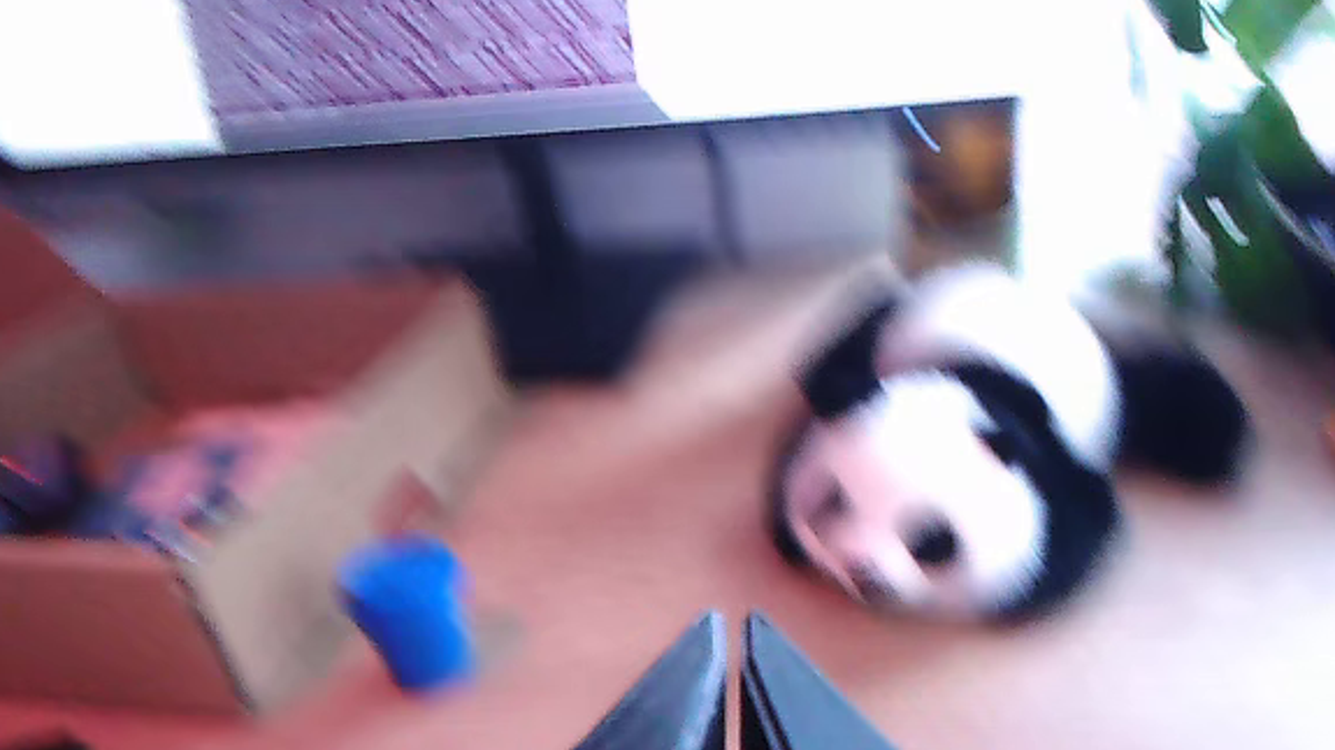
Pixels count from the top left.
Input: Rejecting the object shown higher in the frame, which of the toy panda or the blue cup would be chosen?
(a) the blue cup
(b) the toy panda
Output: (a)
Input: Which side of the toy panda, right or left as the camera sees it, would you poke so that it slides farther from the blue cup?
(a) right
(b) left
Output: (b)
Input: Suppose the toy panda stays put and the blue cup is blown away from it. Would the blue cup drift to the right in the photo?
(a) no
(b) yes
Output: (a)
